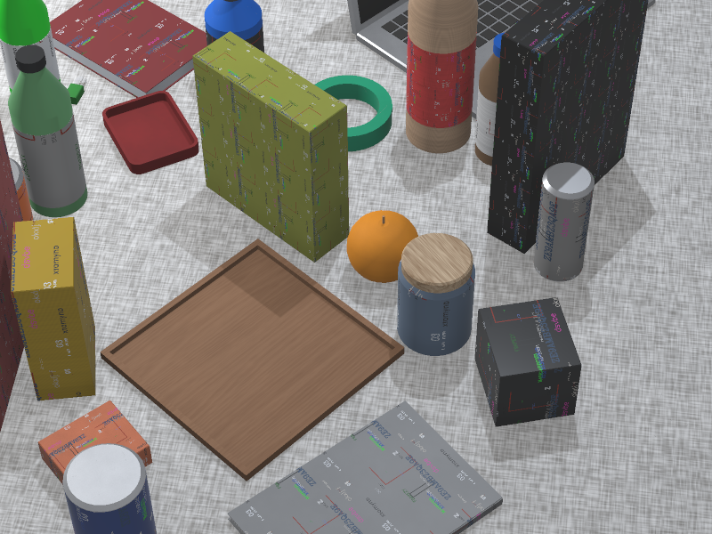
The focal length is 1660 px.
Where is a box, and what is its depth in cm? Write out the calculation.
Location: (273, 145)
Edges: (195, 88), (348, 196)
Size in pixels = sqrt((348 - 195)**2 + (196 - 88)**2) = 187 px
Physical size ~ 19.9 cm
Distance = focal length * physical size / size in pixels = 1660 * 19.9 / 187 = 176.7 cm
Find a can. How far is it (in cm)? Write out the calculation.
Location: (563, 221)
Edges: (538, 219), (588, 225)
Size in pixels = sqrt((588 - 538)**2 + (225 - 219)**2) = 50 px
Physical size ~ 5.1 cm
Distance = focal length * physical size / size in pixels = 1660 * 5.1 / 50 = 169.3 cm
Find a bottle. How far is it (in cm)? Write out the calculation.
Location: (46, 137)
Edges: (15, 136), (74, 125)
Size in pixels = sqrt((74 - 15)**2 + (136 - 125)**2) = 60 px
Physical size ~ 6.4 cm
Distance = focal length * physical size / size in pixels = 1660 * 6.4 / 60 = 177.1 cm
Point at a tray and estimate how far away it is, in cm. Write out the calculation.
Location: (150, 132)
Edges: (115, 143), (186, 120)
Size in pixels = sqrt((186 - 115)**2 + (143 - 120)**2) = 75 px
Physical size ~ 8.9 cm
Distance = focal length * physical size / size in pixels = 1660 * 8.9 / 75 = 197.0 cm
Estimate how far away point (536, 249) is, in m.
1.767
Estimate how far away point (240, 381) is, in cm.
168.6
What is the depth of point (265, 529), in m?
1.558
